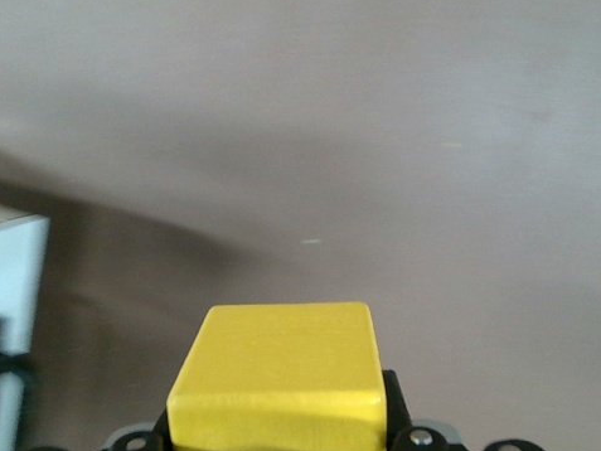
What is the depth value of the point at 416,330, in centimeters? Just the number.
41
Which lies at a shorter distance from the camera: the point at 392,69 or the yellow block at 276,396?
yellow block at 276,396
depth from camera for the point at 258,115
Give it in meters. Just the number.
0.40
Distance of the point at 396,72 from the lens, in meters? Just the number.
0.37
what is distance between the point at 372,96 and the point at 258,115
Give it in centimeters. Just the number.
9
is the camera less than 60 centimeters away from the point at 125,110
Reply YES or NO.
YES
